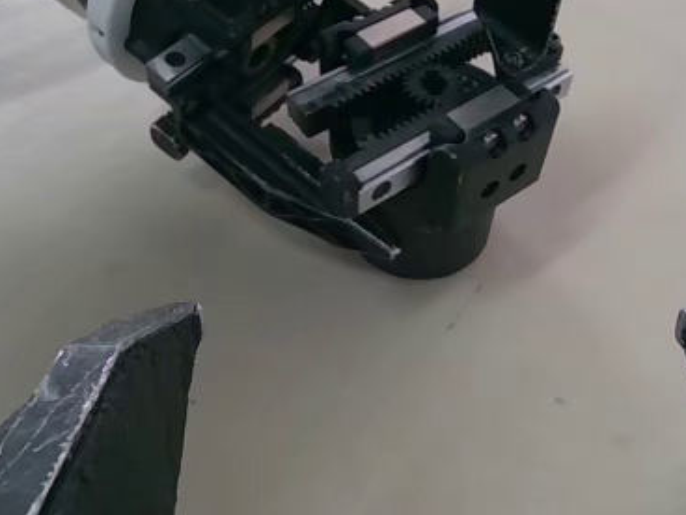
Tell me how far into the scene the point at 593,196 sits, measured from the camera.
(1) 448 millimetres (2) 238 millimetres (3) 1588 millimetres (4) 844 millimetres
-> 2
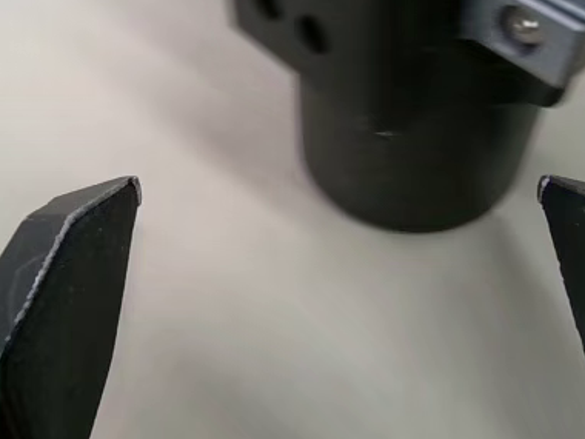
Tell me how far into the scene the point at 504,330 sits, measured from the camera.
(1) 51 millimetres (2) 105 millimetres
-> 2
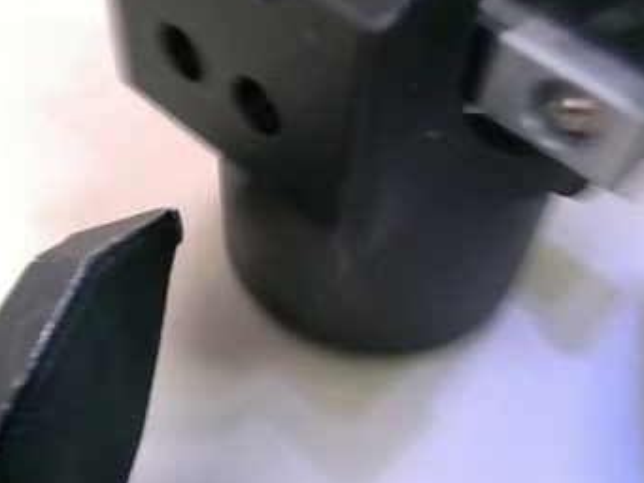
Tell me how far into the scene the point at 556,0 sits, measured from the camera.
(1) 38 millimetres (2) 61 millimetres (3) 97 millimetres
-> 2
